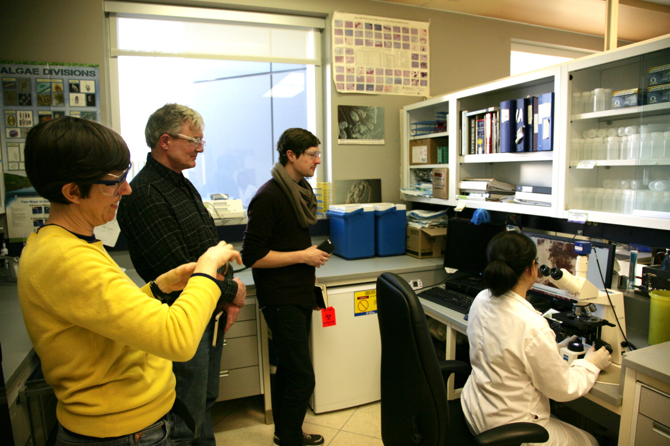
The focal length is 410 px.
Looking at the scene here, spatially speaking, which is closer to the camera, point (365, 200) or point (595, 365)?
point (595, 365)

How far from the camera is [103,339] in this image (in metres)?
0.85

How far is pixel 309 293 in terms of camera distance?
6.56 feet

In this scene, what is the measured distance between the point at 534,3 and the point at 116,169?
3438 millimetres

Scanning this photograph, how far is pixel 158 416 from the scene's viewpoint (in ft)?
3.14

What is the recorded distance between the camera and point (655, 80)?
161 cm

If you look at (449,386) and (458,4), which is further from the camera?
(458,4)

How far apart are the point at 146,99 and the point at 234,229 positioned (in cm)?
106

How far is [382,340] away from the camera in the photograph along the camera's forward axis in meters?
1.40

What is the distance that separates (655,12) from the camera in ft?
11.0

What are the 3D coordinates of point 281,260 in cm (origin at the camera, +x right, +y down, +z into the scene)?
(-25, 17, 188)

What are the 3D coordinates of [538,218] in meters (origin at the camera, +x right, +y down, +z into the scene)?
(1.18, -0.03, 2.35)

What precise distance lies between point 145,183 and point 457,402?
4.89 feet

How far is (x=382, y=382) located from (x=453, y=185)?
159cm

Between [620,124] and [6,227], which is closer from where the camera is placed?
[620,124]

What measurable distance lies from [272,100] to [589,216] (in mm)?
2245

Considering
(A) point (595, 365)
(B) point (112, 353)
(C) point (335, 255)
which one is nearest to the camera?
(B) point (112, 353)

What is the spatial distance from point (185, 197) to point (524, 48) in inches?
139

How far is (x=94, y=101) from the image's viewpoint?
99.9 inches

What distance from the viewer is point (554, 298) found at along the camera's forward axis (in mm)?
1919

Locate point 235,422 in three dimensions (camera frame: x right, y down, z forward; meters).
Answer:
(-0.60, 1.19, 2.42)

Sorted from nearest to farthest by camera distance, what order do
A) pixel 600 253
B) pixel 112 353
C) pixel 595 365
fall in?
pixel 112 353 < pixel 595 365 < pixel 600 253

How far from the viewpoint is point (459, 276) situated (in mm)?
2648
